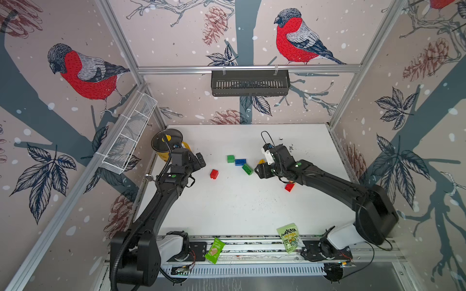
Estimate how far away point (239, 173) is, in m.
0.998
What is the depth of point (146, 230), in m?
0.423
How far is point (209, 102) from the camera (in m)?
1.156
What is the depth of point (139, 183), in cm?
100.0
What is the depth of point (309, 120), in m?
1.255
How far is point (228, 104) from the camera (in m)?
1.154
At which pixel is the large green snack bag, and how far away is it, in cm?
(289, 233), 78.5 cm
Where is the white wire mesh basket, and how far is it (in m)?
(135, 125), 0.921 m
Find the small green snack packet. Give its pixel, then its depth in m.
(212, 255), 0.726 m
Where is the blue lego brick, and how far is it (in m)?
(238, 162), 1.015 m
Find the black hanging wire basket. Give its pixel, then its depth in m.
(224, 82), 0.957 m
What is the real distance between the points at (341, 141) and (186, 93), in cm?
104.9
